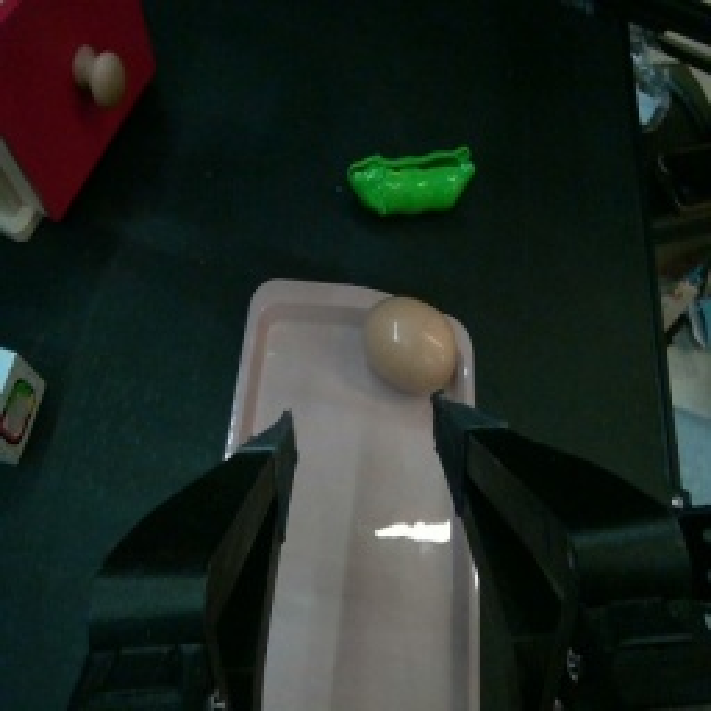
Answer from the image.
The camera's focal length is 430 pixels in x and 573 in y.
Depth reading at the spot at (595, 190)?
Roughly 378 mm
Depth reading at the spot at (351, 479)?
Roughly 263 mm
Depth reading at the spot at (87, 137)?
Roughly 269 mm
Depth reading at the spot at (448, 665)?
Roughly 241 mm
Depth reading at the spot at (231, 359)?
Roughly 273 mm
